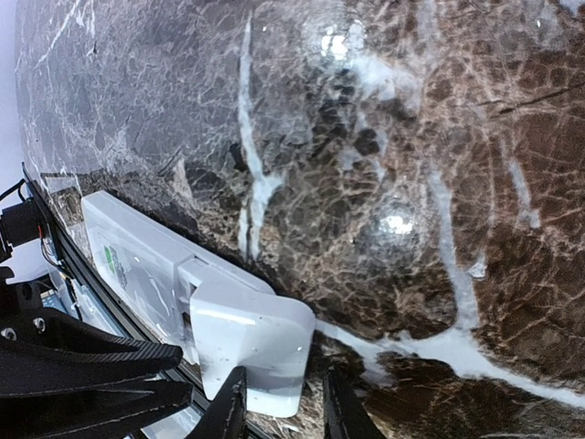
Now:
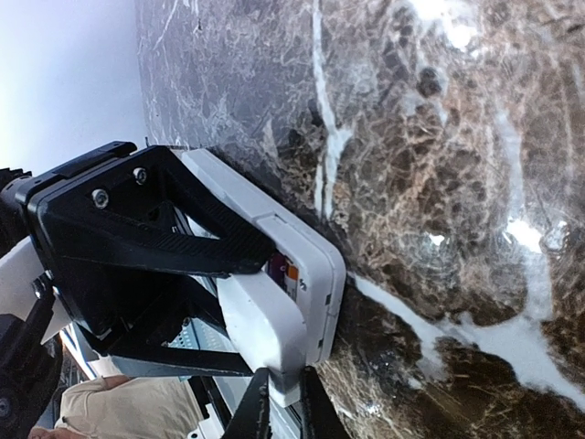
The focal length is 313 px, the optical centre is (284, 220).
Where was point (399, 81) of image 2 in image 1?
[337, 138]
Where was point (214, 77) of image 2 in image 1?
[111, 107]
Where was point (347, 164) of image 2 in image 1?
[276, 209]
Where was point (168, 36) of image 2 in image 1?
[54, 55]
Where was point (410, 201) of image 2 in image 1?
[345, 244]
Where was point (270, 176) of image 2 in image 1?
[182, 215]
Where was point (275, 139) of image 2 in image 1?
[189, 180]
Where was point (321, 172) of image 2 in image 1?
[245, 215]
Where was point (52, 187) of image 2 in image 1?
out of view
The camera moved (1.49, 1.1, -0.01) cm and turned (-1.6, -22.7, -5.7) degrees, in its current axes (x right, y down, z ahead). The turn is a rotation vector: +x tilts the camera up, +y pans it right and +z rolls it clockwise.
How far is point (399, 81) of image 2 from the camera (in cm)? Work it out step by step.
In image 1: (337, 138)
Lens distortion: too large to triangulate
Depth by eye: about 5.7 cm
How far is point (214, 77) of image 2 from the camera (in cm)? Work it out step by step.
In image 1: (111, 107)
Lens distortion: too large to triangulate
Depth by eye: about 15.4 cm
